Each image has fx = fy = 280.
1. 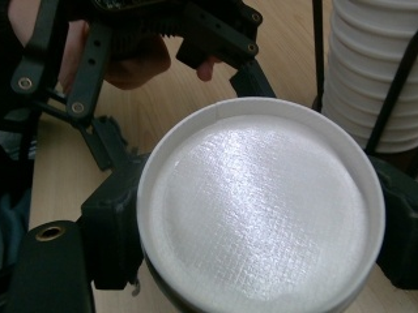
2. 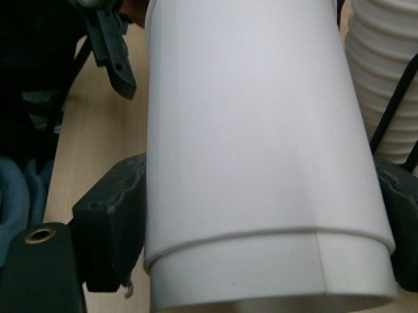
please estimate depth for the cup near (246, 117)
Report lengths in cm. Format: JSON {"value_cm": 6.8}
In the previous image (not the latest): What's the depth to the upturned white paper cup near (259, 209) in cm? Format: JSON {"value_cm": 7.9}
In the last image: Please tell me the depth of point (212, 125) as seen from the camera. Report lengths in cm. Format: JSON {"value_cm": 6.9}
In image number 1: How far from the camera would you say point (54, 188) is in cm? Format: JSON {"value_cm": 28.6}
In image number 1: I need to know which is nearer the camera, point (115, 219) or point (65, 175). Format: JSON {"value": "point (115, 219)"}
